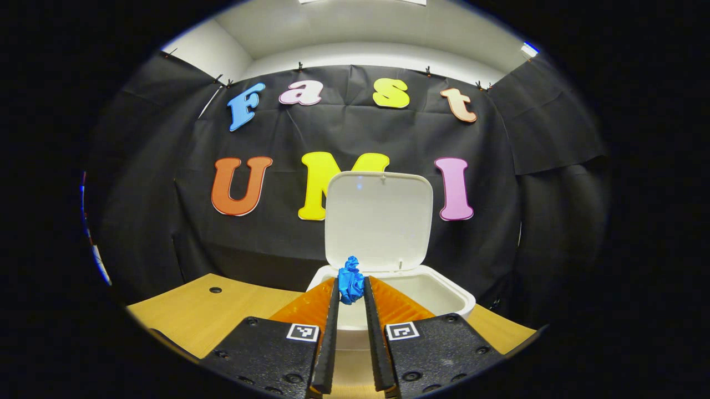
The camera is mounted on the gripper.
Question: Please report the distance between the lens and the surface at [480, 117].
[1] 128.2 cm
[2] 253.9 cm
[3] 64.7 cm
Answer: [3]

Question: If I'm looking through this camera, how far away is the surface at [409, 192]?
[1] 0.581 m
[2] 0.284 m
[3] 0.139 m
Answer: [2]

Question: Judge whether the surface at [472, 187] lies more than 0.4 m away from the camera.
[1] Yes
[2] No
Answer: [1]

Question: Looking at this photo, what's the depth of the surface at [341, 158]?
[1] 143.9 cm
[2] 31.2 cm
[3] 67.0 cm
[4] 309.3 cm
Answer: [3]

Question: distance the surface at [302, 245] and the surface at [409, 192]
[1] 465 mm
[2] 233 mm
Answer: [1]

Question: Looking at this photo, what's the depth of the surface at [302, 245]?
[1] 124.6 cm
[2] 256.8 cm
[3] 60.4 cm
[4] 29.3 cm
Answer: [3]

